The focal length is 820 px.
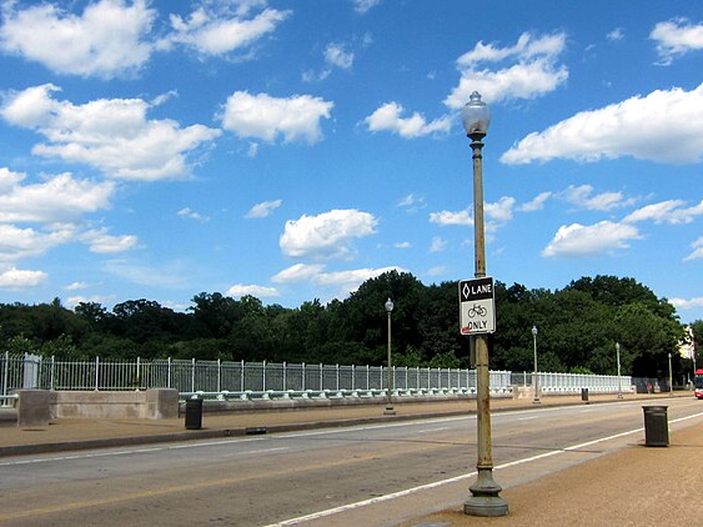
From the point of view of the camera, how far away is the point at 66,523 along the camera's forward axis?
9.00 metres

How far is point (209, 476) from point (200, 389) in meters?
18.9

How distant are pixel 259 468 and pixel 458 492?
434cm

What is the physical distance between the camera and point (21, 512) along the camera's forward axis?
9642 millimetres

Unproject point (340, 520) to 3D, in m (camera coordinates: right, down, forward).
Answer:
(-0.13, 3.01, 9.59)

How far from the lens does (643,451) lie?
18.8 m

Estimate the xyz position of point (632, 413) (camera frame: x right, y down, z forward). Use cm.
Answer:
(1353, 727, 4026)

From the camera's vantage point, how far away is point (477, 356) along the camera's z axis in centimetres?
936

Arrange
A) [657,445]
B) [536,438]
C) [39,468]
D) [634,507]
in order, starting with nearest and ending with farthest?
[634,507], [39,468], [657,445], [536,438]

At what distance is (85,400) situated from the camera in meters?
27.6

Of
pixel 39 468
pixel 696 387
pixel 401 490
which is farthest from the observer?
pixel 696 387

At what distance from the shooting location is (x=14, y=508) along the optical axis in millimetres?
9920

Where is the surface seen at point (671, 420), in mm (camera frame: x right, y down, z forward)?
(13666, 6717, 35828)

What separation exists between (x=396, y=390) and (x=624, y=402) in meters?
22.0

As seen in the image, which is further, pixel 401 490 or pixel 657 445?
pixel 657 445

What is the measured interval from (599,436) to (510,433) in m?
2.62

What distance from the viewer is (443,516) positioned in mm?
9525

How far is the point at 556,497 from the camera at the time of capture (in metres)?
11.1

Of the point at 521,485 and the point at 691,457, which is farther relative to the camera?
the point at 691,457

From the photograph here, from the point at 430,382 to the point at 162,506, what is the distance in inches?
1741

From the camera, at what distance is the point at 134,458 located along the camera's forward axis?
655 inches

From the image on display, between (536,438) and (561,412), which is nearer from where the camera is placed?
(536,438)

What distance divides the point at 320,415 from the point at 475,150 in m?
24.7
